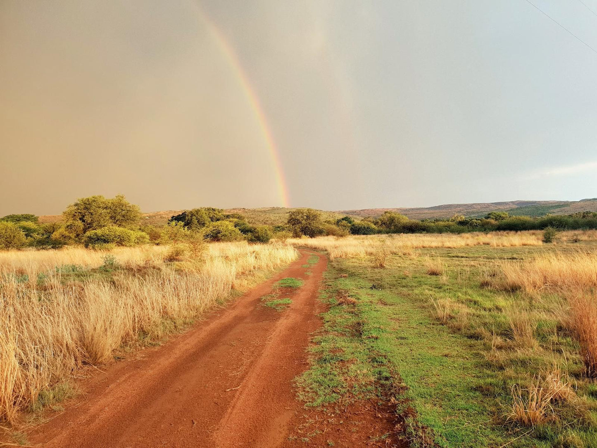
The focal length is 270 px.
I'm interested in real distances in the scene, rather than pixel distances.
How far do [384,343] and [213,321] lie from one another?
15.9 ft

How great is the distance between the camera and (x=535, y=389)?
3039 mm

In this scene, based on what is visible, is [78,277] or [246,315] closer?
[246,315]

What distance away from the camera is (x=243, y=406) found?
12.9ft

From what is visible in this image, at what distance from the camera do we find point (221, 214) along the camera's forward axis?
63.4m

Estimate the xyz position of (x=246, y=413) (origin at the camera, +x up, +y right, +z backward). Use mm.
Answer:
(-2616, -717, -3777)

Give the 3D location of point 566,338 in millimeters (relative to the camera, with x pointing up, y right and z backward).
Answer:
(-2123, 4975, -5094)

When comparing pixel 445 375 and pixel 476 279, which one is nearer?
pixel 445 375

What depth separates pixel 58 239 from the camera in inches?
1026

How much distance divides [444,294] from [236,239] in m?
32.3

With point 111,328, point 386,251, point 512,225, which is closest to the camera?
point 111,328

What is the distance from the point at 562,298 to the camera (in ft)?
25.5

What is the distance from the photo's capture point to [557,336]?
5.21 m

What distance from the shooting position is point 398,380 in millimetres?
4320

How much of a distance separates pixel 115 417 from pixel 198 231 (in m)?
13.9

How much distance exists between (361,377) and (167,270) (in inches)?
379

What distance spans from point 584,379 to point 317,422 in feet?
12.1

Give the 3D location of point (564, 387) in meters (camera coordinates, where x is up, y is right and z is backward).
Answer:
(-1.92, 3.14, -3.23)

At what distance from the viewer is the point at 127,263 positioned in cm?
1377

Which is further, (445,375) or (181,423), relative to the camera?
(445,375)

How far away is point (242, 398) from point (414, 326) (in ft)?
15.1

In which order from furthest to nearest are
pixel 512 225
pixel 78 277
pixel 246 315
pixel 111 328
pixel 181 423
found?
1. pixel 512 225
2. pixel 78 277
3. pixel 246 315
4. pixel 111 328
5. pixel 181 423

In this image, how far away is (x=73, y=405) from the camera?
4055 millimetres
